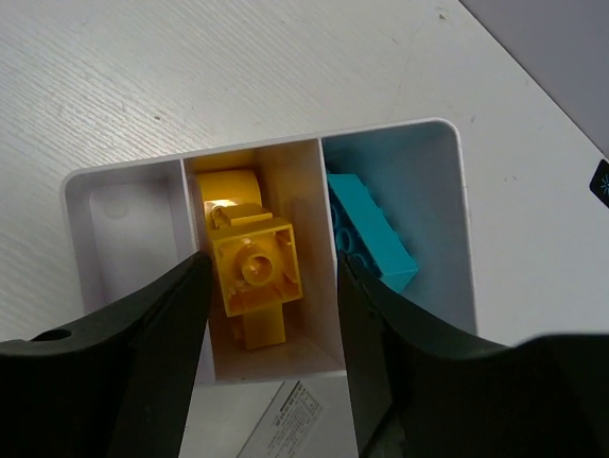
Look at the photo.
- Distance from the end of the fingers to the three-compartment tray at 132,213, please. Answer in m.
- 0.125 m
